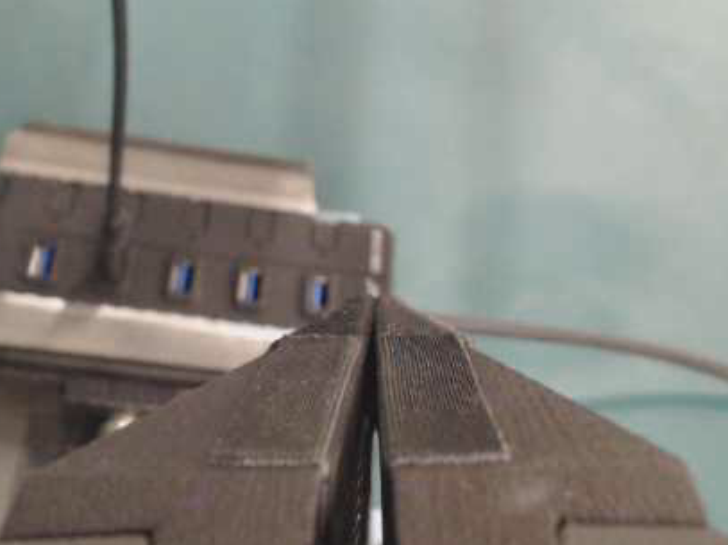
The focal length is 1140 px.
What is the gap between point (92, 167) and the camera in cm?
36.6

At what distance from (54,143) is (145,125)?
0.254ft

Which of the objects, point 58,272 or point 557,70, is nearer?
point 58,272

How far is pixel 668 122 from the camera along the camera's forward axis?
1.632ft

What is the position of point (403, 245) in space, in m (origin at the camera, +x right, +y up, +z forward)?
(0.015, 0.010, 0.432)

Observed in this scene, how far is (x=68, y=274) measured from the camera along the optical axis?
0.34 m

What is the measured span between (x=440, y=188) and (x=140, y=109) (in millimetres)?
121

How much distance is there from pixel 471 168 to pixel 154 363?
7.14 inches

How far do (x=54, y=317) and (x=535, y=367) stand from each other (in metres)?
0.17

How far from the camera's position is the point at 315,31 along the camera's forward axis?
0.49 meters

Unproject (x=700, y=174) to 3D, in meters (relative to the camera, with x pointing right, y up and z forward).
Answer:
(0.144, 0.042, 0.483)

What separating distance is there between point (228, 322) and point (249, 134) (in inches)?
5.12

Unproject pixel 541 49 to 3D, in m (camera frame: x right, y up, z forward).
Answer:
(0.079, 0.100, 0.509)

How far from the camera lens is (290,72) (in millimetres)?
472

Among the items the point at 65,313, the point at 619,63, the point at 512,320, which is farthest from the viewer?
the point at 619,63

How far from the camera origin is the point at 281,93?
46.5 centimetres

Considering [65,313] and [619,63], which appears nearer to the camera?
[65,313]

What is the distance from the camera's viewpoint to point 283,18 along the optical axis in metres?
0.49

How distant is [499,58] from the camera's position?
0.50 meters

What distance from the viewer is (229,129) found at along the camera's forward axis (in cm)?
44.9

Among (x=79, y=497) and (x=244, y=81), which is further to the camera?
(x=244, y=81)

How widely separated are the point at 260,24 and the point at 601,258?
17.5 centimetres

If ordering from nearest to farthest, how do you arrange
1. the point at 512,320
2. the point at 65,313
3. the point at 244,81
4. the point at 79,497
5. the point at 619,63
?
1. the point at 79,497
2. the point at 65,313
3. the point at 512,320
4. the point at 244,81
5. the point at 619,63
